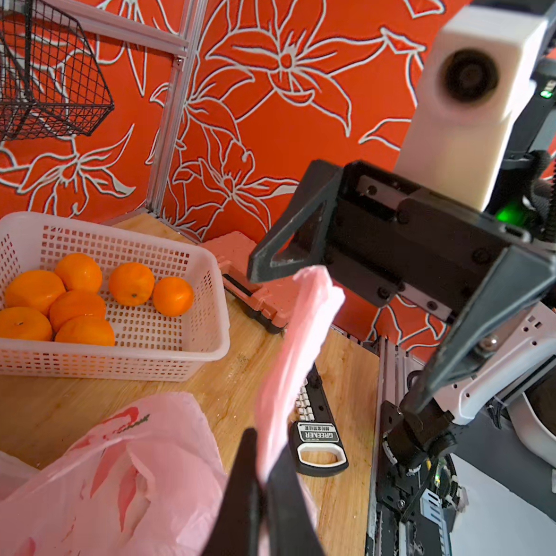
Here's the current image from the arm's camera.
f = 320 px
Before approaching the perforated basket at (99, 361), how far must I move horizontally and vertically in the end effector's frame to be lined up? Left by 8.6 in / down by 8.4 in
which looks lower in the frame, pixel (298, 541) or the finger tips Pixel (298, 541)
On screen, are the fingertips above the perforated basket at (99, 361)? No
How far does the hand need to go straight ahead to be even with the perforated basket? 10.3 in
